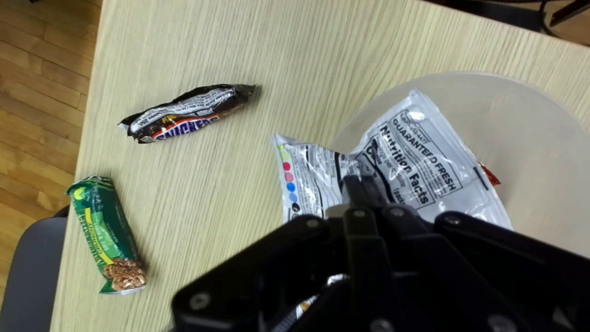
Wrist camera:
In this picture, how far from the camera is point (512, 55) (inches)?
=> 12
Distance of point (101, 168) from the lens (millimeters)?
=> 383
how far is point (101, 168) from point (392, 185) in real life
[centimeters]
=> 34
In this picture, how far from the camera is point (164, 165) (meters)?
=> 0.37
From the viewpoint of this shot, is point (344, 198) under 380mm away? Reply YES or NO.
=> YES.
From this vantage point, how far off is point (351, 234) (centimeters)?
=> 11
